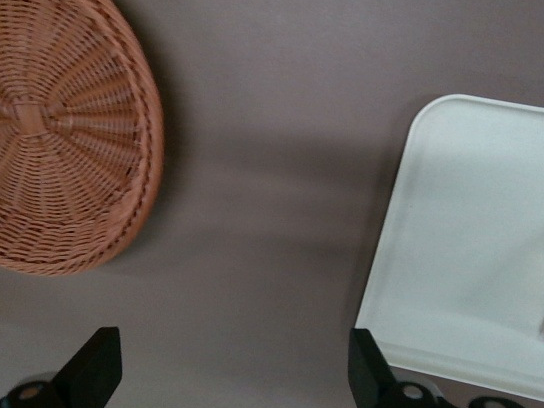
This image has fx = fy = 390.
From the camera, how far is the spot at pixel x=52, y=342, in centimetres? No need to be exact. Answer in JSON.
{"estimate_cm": 47}
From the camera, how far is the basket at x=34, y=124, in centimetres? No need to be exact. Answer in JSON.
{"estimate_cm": 36}
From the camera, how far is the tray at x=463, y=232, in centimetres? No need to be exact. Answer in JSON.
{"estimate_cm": 35}
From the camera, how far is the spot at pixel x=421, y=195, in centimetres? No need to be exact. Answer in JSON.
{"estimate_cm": 34}
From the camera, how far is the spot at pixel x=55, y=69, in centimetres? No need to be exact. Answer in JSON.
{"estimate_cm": 34}
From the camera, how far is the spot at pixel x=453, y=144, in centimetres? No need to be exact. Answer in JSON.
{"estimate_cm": 33}
